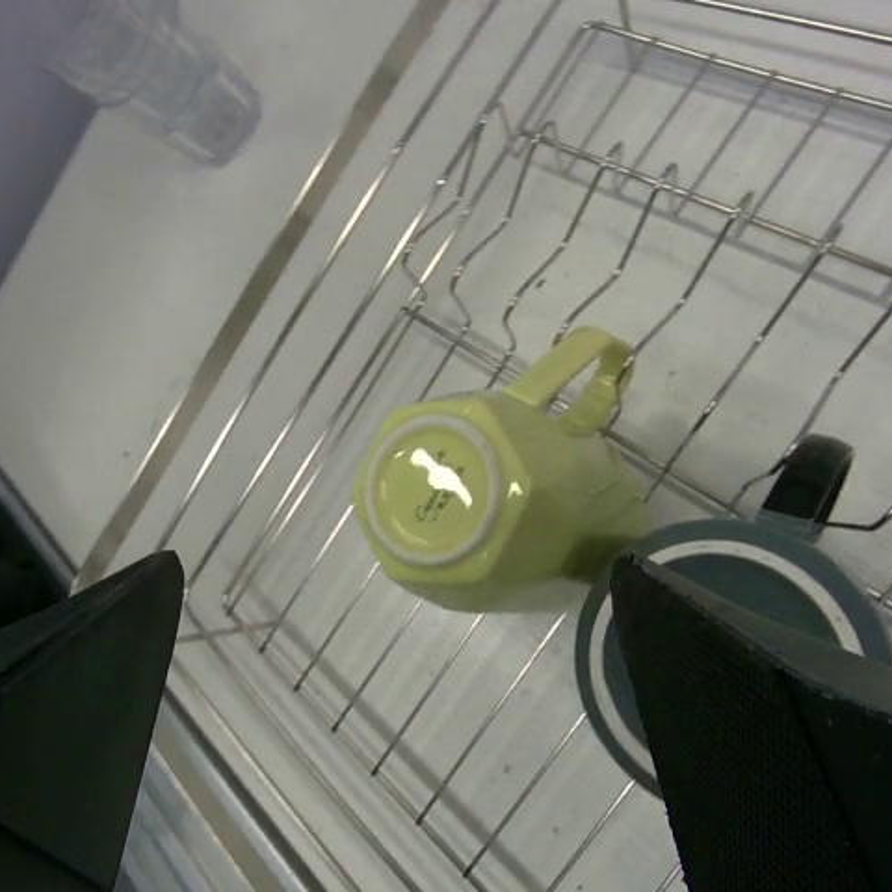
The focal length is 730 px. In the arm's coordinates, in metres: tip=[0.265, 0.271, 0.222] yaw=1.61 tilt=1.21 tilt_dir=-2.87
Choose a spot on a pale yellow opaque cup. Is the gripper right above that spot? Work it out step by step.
Pale yellow opaque cup: pixel (485, 484)
Spot straight below the gripper: (553, 586)
Error right in the image ≈ -0.008 m
Error up in the image ≈ 0.028 m
Image right, in the arm's axes = (cos(yaw), sin(yaw)) = (cos(1.61), sin(1.61)) = (-0.039, 0.999)
Image up, in the arm's axes = (-sin(yaw), cos(yaw)) = (-0.999, -0.039)
Move = error right * image right + error up * image up = -0.008 * (-0.039, 0.999) + 0.028 * (-0.999, -0.039) = (-0.028, -0.009) m
Target = tip + move = (0.265, 0.271) + (-0.028, -0.009) = (0.237, 0.262) m
Distance to move = sqrt((-0.028)^2 + (-0.009)^2) = 0.029 m
Lined up (within 0.02 m)? 0.029 >= 0.02, so no
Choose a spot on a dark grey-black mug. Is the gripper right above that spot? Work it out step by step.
Dark grey-black mug: pixel (777, 575)
Spot straight below the gripper: (553, 586)
Error right in the image ≈ 0.065 m
Error up in the image ≈ -0.001 m
Image right, in the arm's axes = (cos(yaw), sin(yaw)) = (cos(1.61), sin(1.61)) = (-0.039, 0.999)
Image up, in the arm's axes = (-sin(yaw), cos(yaw)) = (-0.999, -0.039)
Move = error right * image right + error up * image up = 0.065 * (-0.039, 0.999) + (-0.001) * (-0.999, -0.039) = (-0.002, 0.065) m
Target = tip + move = (0.265, 0.271) + (-0.002, 0.065) = (0.263, 0.336) m
Distance to move = sqrt((-0.002)^2 + 0.065^2) = 0.065 m
Lined up (within 0.02 m)? 0.065 >= 0.02, so no
